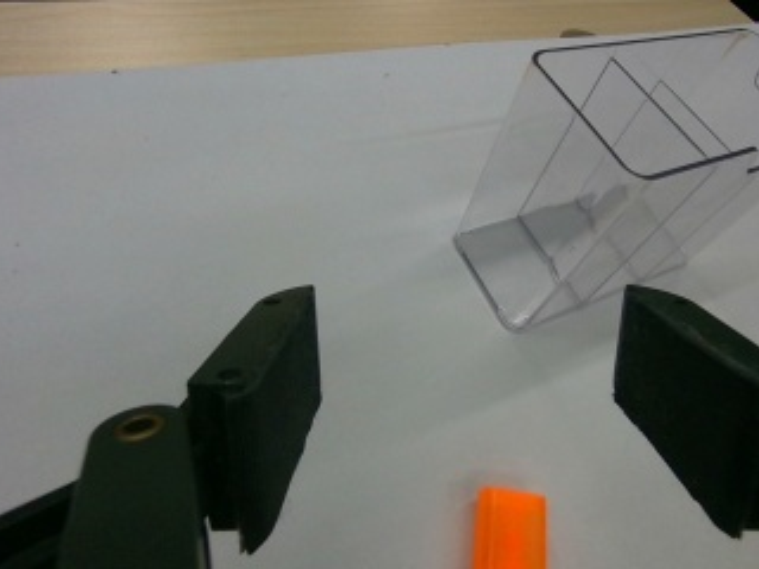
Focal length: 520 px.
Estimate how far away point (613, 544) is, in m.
0.195
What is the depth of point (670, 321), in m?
0.083
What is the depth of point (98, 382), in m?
0.185
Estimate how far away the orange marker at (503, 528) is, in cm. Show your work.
Actual size ≈ 2.4 cm
Edge pixels: (475, 528), (544, 528)
Size in the image = 544 − 475 = 69 px
Distance from the camera = focal length × actual size ÷ size in the image = 520 × 2.4 ÷ 69 = 18.1 cm
